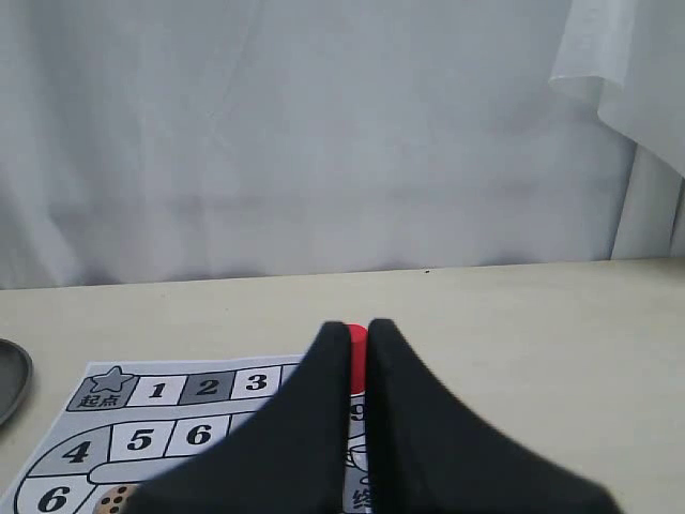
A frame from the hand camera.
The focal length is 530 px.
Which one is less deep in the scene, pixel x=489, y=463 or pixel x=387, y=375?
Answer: pixel x=489, y=463
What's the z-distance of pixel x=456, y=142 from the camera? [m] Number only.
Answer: 0.686
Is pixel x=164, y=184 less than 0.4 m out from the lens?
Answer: no
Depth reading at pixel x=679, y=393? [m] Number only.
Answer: 0.476
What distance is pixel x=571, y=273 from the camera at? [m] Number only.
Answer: 0.716
